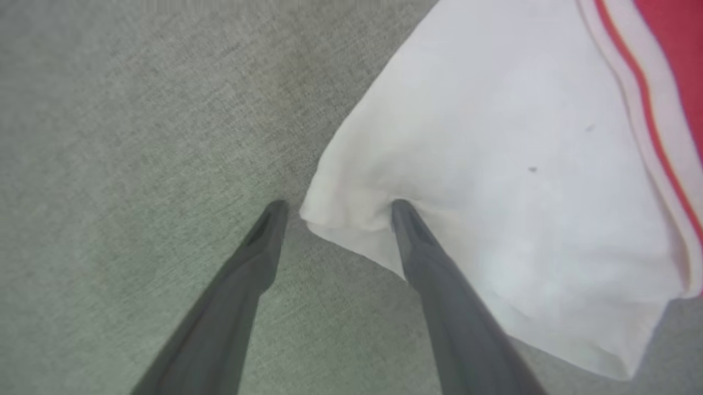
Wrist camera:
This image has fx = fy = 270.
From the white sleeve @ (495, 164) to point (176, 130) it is twelve centimetres.
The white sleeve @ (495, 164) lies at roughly ten centimetres from the camera.
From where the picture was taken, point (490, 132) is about nine centimetres away.
